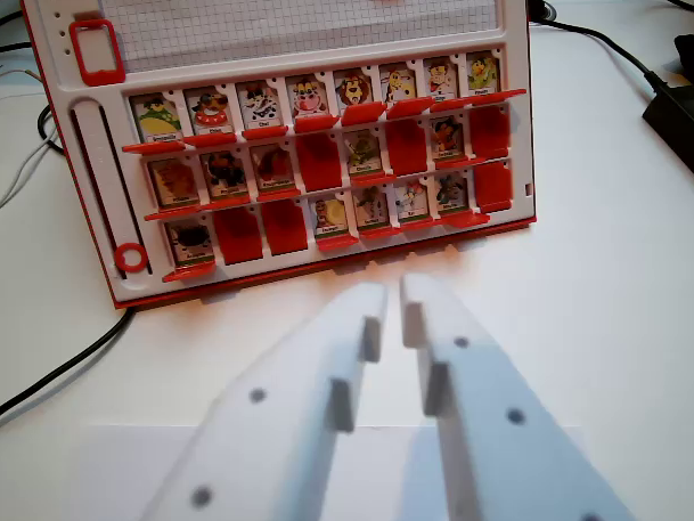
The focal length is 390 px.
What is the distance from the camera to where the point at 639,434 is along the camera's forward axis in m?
0.233

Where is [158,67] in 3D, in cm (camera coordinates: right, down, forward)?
(-11.3, -11.7, 23.9)

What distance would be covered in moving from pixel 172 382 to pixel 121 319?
0.188ft

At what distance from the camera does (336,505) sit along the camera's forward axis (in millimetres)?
216

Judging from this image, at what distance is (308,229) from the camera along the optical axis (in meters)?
0.278

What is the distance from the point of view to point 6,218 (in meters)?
0.309

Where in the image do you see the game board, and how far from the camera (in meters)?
[89, 176], 0.246 meters

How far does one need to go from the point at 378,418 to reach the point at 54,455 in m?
0.186

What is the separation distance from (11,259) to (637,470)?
1.417ft

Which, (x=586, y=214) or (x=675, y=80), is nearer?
(x=586, y=214)

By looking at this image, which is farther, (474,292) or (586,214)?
(586,214)

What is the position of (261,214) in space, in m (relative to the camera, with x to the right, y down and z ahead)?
(-0.058, -0.031, 0.270)

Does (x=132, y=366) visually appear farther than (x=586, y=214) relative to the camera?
No

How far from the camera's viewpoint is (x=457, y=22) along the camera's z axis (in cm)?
26.2

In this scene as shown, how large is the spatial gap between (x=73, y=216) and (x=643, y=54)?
1.916ft

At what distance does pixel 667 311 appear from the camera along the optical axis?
27.3 centimetres

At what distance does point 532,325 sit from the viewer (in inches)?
10.63

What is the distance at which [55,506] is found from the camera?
0.216m
